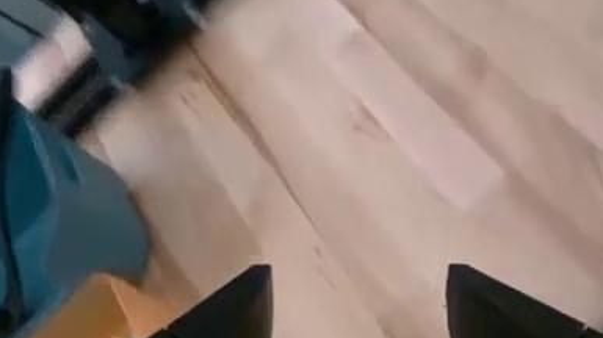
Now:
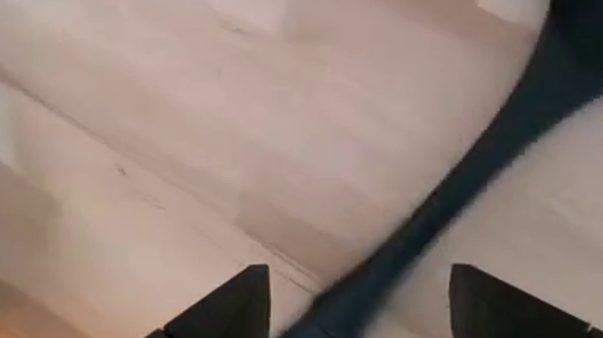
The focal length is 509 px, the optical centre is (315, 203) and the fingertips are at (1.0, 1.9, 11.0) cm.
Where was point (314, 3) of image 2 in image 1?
[498, 208]
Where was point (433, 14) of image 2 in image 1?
[576, 250]
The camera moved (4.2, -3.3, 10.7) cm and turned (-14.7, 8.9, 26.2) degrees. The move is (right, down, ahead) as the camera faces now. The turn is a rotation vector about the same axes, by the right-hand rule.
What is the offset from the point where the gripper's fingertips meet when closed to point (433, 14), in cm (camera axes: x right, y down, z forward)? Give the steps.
In image 1: (576, 250)
Lens distortion: small, but the shift is too small to rely on once the turn is undone
Depth by eye ≈ 21.6 cm
Right of the camera = (x − centre x) × depth ÷ focal length = (433 − 315) × 21.6 ÷ 509 = 5.0 cm
Down from the camera = (y − centre y) × depth ÷ focal length = (14 − 203) × 21.6 ÷ 509 = -8.0 cm
Offset = (right, down, depth) − fingertips = (5.0, -8.0, 21.6) − (1.0, 1.9, 11.0) = (4.0, -9.9, 10.6) cm
Would closing now pinch that exact spot? no
